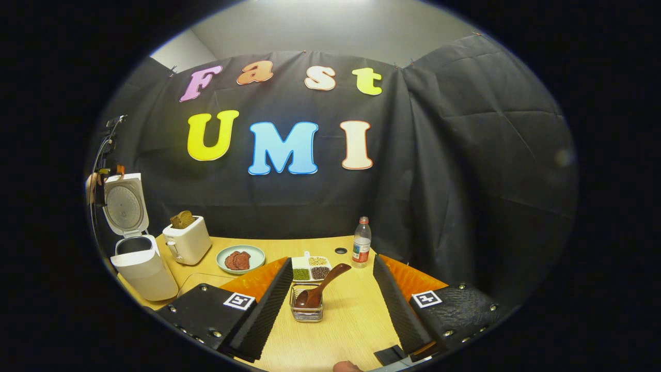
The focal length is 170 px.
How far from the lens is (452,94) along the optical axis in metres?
0.550

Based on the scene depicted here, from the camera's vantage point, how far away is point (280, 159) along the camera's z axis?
0.777 meters

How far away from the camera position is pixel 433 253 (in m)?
0.614

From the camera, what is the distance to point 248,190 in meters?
0.755

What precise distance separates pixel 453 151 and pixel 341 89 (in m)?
0.718

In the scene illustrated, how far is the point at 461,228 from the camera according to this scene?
539 mm

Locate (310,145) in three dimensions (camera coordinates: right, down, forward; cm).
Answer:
(-10.7, -24.3, 80.3)

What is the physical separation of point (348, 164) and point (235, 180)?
58.5cm

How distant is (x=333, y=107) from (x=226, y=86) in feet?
2.208

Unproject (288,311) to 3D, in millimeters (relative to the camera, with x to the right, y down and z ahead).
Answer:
(-112, 364, 309)

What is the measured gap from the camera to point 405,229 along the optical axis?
81.5 centimetres

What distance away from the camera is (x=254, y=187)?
76.1cm

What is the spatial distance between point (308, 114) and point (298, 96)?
0.143 m

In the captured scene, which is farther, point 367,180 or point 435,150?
point 367,180

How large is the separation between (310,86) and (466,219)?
109.2cm

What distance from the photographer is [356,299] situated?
370 millimetres

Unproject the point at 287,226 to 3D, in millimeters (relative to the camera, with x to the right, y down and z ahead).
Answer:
(-224, 220, 818)

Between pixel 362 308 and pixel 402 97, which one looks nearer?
pixel 362 308

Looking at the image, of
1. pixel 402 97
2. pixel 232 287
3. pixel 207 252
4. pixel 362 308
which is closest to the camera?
pixel 232 287

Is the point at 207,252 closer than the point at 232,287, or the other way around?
the point at 232,287

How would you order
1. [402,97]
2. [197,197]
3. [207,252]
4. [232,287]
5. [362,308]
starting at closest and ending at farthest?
[232,287] < [362,308] < [207,252] < [197,197] < [402,97]

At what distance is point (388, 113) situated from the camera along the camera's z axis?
88.1 centimetres

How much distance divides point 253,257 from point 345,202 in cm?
54.8
